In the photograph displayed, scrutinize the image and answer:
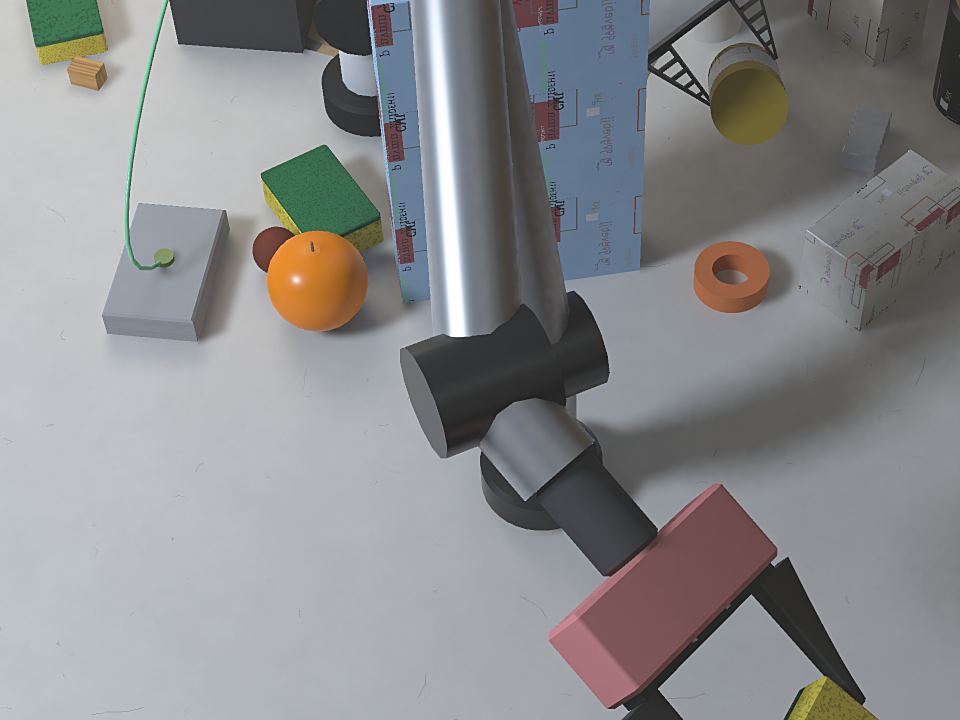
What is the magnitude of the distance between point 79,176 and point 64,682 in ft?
1.635

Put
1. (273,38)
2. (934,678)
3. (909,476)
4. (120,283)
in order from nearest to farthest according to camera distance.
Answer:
1. (934,678)
2. (909,476)
3. (120,283)
4. (273,38)

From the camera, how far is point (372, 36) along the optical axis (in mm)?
1463

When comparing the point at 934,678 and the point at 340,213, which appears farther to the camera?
the point at 340,213

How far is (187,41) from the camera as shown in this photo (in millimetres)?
1856

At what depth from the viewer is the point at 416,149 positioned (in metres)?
1.525

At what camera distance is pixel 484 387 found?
1.162m

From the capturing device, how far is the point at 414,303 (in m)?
1.665

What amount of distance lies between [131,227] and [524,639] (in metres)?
0.500

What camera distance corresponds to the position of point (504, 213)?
1.195 metres

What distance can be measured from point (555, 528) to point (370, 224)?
1.061 feet

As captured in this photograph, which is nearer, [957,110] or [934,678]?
[934,678]

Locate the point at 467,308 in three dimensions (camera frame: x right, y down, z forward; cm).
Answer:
(-0.7, -3.0, 117.8)

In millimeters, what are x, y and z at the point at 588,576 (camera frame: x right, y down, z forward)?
(80, 160, 1500)

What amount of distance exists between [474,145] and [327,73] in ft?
2.024

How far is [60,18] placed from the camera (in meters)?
1.849

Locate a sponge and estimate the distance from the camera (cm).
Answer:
[321, 199], 169.2 cm

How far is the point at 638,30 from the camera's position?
4.801 feet
